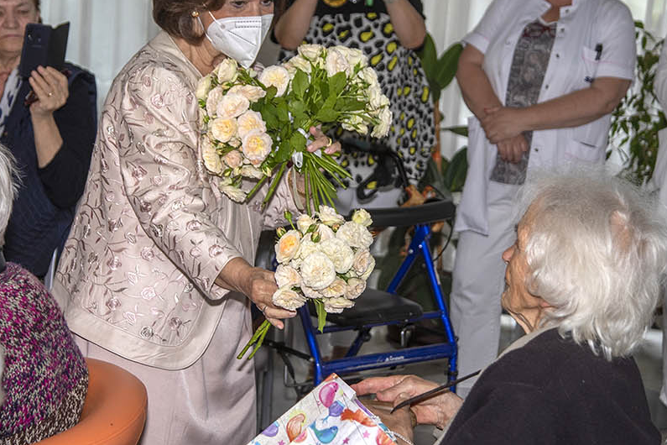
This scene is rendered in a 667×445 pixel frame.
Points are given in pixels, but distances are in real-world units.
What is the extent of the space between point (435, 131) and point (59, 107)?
201cm

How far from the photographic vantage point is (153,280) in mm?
2201

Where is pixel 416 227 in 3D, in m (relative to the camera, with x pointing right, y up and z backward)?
(0.31, -0.02, -3.91)

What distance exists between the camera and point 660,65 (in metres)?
3.84

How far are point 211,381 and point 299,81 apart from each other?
729 mm

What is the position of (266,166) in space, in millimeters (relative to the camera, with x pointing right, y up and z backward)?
(-129, 107, -2011)

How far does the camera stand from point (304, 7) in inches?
150

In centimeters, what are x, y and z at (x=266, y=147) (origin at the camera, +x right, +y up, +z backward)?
(-12, 14, -195)

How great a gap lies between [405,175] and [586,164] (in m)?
1.94

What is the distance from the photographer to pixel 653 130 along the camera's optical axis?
5.07 metres

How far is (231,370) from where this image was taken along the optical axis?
7.76 ft

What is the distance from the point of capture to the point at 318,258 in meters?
1.77

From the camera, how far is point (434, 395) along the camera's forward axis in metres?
2.01

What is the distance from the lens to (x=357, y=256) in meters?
1.84

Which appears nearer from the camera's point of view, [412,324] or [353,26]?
[353,26]

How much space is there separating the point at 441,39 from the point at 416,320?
9.01 ft

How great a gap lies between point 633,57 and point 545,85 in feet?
1.12

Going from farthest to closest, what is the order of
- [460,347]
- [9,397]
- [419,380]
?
[460,347], [419,380], [9,397]

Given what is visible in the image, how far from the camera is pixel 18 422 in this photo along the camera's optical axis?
1805mm

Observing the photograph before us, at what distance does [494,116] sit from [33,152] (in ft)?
5.43

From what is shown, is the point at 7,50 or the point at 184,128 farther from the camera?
the point at 7,50

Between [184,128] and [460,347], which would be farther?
[460,347]

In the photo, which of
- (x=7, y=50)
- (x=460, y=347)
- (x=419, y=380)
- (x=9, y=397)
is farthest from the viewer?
(x=460, y=347)
